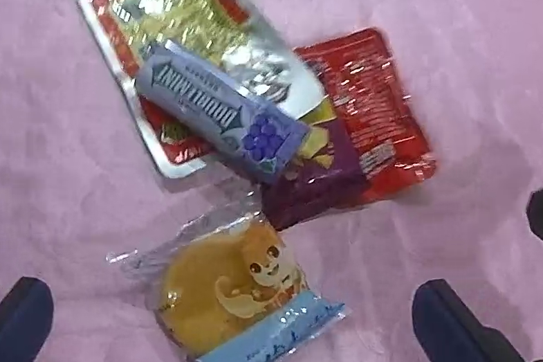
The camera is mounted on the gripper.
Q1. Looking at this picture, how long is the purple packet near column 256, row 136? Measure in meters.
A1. 0.077 meters.

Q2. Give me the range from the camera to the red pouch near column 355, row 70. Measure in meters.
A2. 0.216 meters.

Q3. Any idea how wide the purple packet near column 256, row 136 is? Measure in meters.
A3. 0.028 meters.

